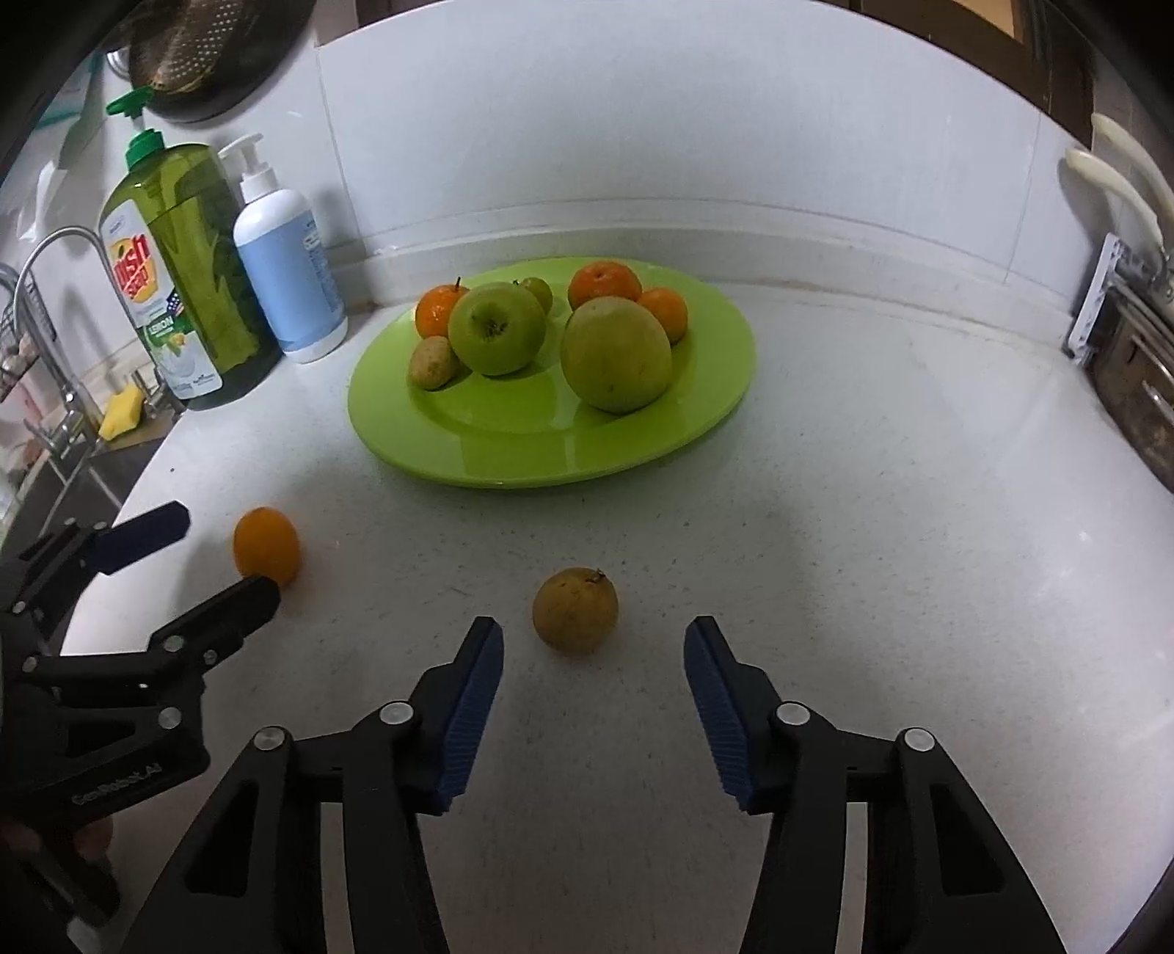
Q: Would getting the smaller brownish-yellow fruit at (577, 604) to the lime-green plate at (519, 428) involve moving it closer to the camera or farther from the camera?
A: Farther
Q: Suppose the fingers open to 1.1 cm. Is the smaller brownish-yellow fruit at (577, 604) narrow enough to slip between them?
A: No
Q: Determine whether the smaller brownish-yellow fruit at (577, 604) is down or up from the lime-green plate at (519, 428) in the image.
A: Down
